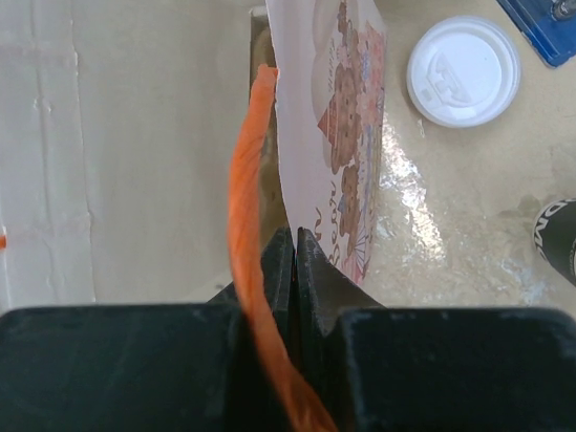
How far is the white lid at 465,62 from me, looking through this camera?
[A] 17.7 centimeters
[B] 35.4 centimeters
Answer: B
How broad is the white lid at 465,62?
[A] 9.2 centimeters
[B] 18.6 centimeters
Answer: A
